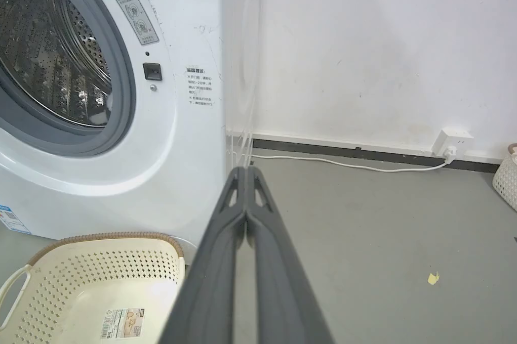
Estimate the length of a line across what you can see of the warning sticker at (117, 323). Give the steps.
Physical size ≈ 8.4 cm
Endpoints: (102, 323), (142, 323)
Size in pixels = 142 − 102 = 40 px
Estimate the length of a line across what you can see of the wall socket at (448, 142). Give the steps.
Physical size ≈ 12.2 cm
Endpoints: (435, 141), (472, 146)
Size in pixels = √((472 − 435)² + (146 − 141)²) = 37 px
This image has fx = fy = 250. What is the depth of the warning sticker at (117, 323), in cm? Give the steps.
Distance from the camera = focal length × physical size ÷ size in pixels = 250 × 8.4 ÷ 40 = 52.5 cm
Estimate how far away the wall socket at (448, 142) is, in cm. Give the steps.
Distance from the camera = focal length × physical size ÷ size in pixels = 250 × 12.2 ÷ 37 = 82.4 cm
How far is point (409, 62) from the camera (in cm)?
72.9
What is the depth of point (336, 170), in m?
0.898
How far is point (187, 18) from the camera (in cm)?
26.2
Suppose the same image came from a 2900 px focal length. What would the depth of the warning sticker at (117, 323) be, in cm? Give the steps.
Distance from the camera = focal length × physical size ÷ size in pixels = 2900 × 8.4 ÷ 40 = 609.0 cm
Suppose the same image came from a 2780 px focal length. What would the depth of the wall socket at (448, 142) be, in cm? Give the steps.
Distance from the camera = focal length × physical size ÷ size in pixels = 2780 × 12.2 ÷ 37 = 916.6 cm
